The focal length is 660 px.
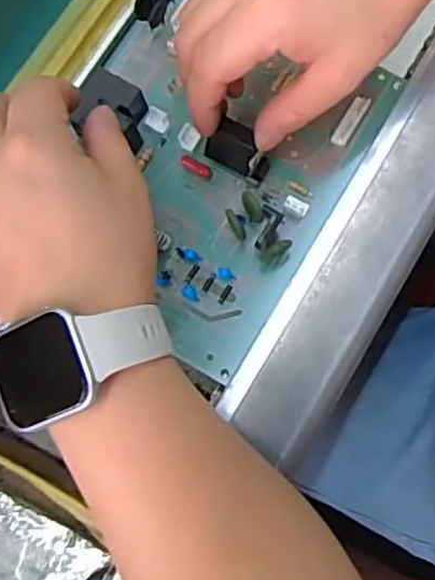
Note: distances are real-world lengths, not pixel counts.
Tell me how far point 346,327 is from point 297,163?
91 millimetres

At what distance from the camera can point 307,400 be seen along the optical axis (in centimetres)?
30.5

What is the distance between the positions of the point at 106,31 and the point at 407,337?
31.4 centimetres

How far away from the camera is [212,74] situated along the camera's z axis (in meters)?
0.280

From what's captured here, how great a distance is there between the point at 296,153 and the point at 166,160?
0.222 feet

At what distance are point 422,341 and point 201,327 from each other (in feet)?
0.790

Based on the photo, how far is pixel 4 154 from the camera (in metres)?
0.242

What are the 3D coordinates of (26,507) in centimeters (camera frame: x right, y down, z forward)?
(-11.0, 12.9, 39.9)

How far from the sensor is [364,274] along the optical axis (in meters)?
0.313

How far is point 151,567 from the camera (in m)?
0.237

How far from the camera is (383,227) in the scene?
316mm

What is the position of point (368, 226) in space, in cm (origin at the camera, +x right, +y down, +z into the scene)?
(7.5, -3.1, 31.6)

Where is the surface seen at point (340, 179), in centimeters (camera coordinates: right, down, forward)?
(6.5, -5.7, 33.3)

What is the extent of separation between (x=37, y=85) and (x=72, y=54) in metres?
0.089

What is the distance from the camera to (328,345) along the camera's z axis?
0.310 m

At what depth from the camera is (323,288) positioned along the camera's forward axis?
0.312 metres

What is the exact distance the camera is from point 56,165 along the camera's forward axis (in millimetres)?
244
